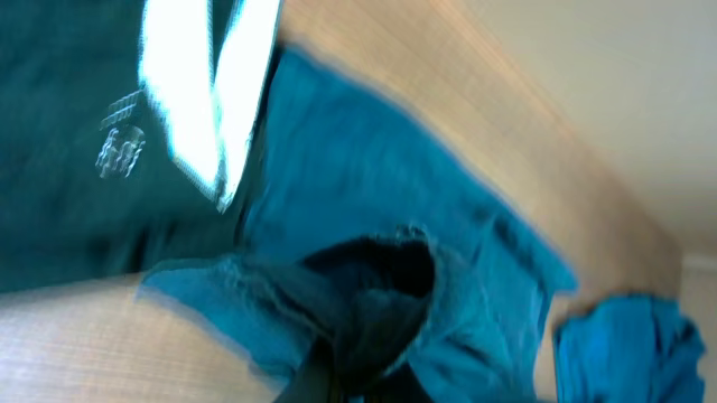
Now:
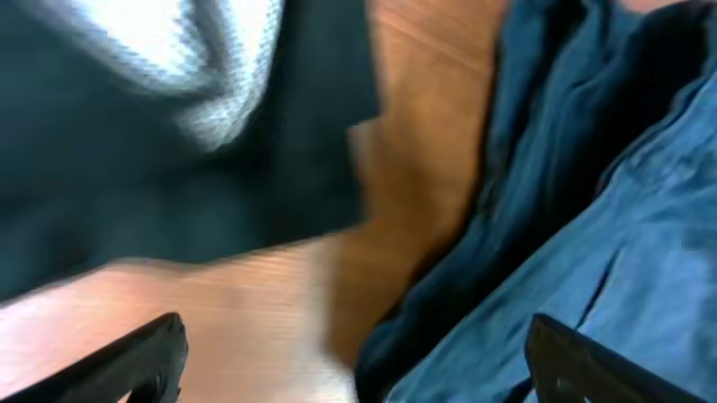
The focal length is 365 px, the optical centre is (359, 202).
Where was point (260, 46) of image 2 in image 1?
[231, 188]
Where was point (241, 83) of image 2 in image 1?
[221, 203]
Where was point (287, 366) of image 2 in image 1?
[227, 369]
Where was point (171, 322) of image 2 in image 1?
on the gripper
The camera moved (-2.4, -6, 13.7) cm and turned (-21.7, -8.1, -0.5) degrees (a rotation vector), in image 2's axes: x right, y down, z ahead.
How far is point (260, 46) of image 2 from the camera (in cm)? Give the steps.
Same point in image 1: (231, 188)
Lens distortion: small
With the camera's turn undone = (231, 188) rotated by (21.7, 8.1, 0.5) degrees = (279, 43)
Parallax in x = 279 - 260 = 19 px
Pixels from centre = 279 - 359 = -80 px
Depth = (focal length · move right - pixels from centre · move ahead) / parallax = (365 · (-2.4) - (-80) · 13.7) / 19 = (-876 - (-1096)) / 19 = 220 / 19 = 11.6 cm
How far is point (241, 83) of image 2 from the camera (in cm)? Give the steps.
Same point in image 1: (221, 203)
Lens distortion: small
With the camera's turn undone = (221, 203) rotated by (21.7, 8.1, 0.5) degrees = (271, 60)
Parallax in x = 271 - 241 = 30 px
Pixels from centre = 271 - 359 = -88 px
Depth = (focal length · move right - pixels from centre · move ahead) / parallax = (365 · (-2.4) - (-88) · 13.7) / 30 = (-876 - (-1205.6)) / 30 = 329.6 / 30 = 11.0 cm
